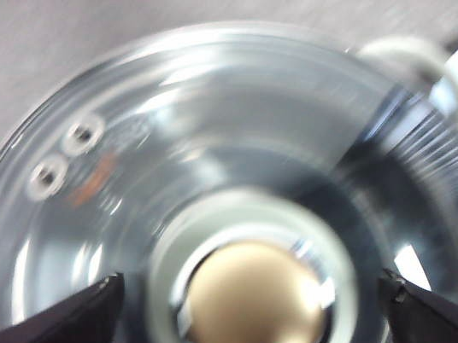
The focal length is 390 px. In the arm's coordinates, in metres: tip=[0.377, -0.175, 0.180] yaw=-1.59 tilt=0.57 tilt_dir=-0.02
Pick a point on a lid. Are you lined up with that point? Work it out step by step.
Lid: pixel (230, 154)
Where the gripper would land: (252, 283)
Error right in the image ≈ -0.011 m
Error up in the image ≈ 0.067 m
Image right, in the arm's axes = (cos(yaw), sin(yaw)) = (cos(-1.59), sin(-1.59)) = (-0.019, -1.000)
Image up, in the arm's axes = (-sin(yaw), cos(yaw)) = (1.000, -0.019)
Move = error right × image right + error up × image up = -0.011 × (-0.019, -1.000) + 0.067 × (1.000, -0.019) = (0.067, 0.010) m
Goal = tip + move = (0.377, -0.175) + (0.067, 0.010) = (0.444, -0.165) m
Length of the move = √(0.067² + 0.010²) = 0.068 m
Lined up (within 0.02 m)? 0.068 ≥ 0.02, so no
